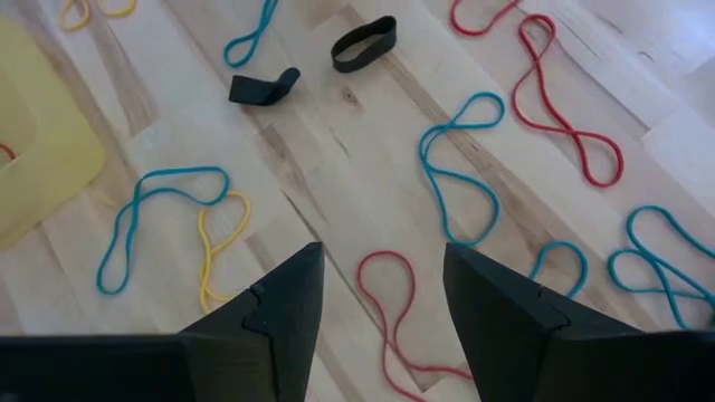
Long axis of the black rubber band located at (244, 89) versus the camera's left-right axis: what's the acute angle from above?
0°

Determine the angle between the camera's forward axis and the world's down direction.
13°

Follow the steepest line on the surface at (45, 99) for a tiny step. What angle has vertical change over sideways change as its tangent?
3°

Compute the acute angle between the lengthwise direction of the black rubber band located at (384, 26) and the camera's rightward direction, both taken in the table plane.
30°

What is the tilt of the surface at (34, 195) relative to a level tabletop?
83°

